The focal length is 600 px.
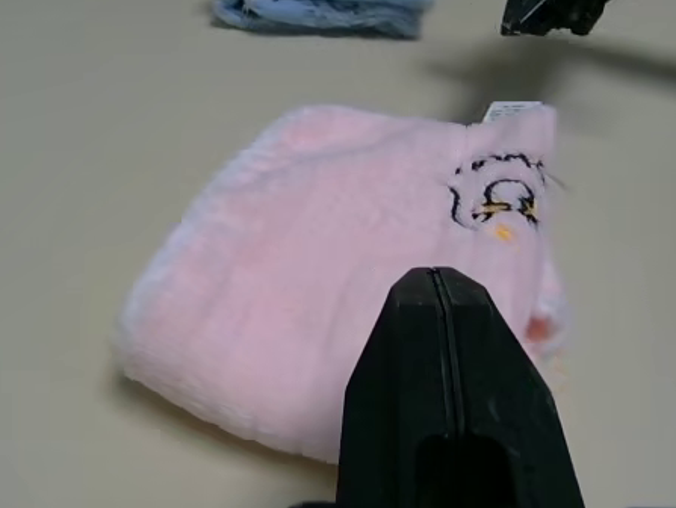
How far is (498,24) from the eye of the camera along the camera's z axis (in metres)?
0.47

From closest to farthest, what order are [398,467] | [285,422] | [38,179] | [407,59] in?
[398,467]
[285,422]
[38,179]
[407,59]

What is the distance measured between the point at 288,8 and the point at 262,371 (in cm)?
32.7

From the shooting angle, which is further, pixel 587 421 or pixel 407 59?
pixel 407 59

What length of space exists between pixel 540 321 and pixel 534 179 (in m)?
0.06

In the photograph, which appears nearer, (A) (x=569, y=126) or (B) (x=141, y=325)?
(B) (x=141, y=325)

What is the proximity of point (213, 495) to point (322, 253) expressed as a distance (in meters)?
0.08

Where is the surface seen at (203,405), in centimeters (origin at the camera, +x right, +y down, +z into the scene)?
(-3.9, 4.5, 18.1)

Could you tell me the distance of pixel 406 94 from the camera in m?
0.38

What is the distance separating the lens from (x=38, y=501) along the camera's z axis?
0.18 meters

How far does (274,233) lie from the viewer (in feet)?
0.70

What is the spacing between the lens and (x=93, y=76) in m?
0.39

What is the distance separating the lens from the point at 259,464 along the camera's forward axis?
0.604 feet

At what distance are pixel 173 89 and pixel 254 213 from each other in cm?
19.9

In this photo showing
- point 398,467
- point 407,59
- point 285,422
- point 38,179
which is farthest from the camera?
point 407,59

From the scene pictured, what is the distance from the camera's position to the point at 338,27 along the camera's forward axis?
1.494 ft

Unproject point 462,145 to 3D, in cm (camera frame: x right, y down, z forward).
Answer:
(5.2, -4.5, 24.6)

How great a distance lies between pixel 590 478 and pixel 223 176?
0.17 meters

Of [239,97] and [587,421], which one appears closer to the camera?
[587,421]

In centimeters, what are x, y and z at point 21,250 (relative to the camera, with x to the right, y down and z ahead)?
(-13.4, -0.2, 26.1)

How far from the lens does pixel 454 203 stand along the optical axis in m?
0.22

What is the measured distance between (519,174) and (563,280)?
0.05 metres

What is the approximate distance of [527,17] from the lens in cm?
29.2
